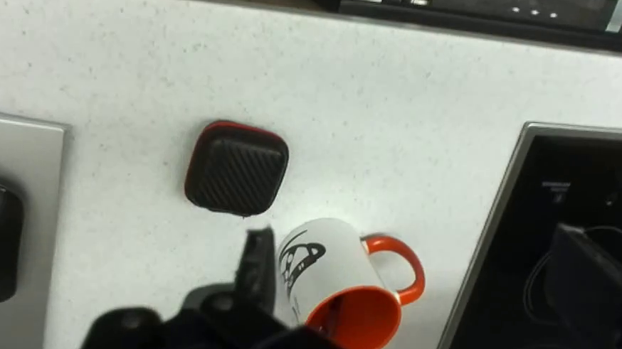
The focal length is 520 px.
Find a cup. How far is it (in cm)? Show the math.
Position in the image: (346, 306)
Edge pixels: (283, 240), (400, 312)
Apparent size = sqrt((400 - 283)^2 + (312 - 240)^2) = 137 px
Physical size: about 12.1 cm
Distance = focal length * physical size / apparent size = 520 * 12.1 / 137 = 45.9 cm
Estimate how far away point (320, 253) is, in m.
0.433
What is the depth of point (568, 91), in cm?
46.7
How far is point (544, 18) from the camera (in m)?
0.654
